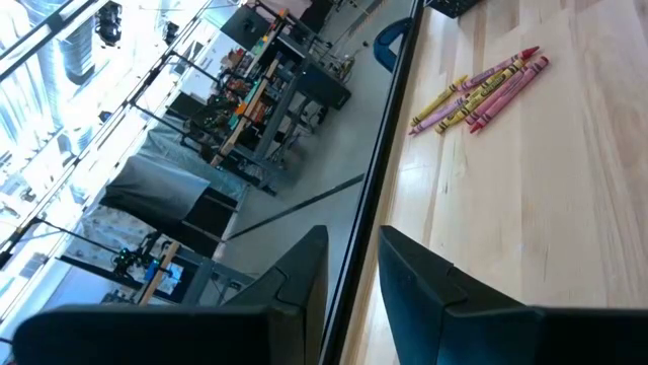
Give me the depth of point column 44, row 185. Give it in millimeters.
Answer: 3541 millimeters
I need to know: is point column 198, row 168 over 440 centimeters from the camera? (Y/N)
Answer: N
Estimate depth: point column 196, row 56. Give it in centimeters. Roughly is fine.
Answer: 361 centimeters
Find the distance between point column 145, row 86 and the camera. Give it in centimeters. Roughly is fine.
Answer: 350 centimeters
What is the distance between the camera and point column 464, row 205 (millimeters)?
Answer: 304 millimeters
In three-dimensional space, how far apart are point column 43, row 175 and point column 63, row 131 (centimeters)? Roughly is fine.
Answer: 53 centimeters
